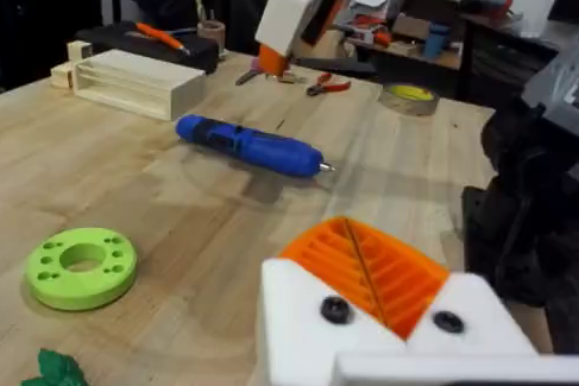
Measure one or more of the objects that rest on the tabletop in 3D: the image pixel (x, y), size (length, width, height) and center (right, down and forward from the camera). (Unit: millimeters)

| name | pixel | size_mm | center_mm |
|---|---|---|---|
| green plastic ring | [50, 280] | [84, 81, 21] | [-174, 68, 351] |

